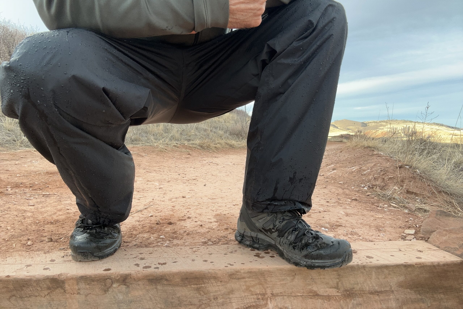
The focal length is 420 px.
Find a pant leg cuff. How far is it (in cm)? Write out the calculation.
Pixel: (276, 205)
Edges: (244, 205), (311, 206)
Apparent size = √((311 − 244)² + (206 − 205)²) = 67 px
Physical size ≈ 15.9 cm
Depth = focal length × physical size ÷ apparent size = 420 × 15.9 ÷ 67 = 99.7 cm
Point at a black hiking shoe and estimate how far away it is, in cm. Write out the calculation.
Pixel: (292, 239)
Edges: (238, 221), (351, 259)
Apparent size = √((351 − 238)² + (259 − 221)²) = 119 px
Physical size ≈ 28.5 cm
Depth = focal length × physical size ÷ apparent size = 420 × 28.5 ÷ 119 = 100.6 cm
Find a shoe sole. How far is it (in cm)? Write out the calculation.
Pixel: (286, 255)
Edges: (235, 237), (348, 263)
Apparent size = √((348 − 235)² + (263 − 237)²) = 116 px
Physical size ≈ 28.6 cm
Depth = focal length × physical size ÷ apparent size = 420 × 28.6 ÷ 116 = 103.6 cm
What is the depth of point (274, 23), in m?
1.015
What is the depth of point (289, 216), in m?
1.023
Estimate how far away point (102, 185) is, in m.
0.913
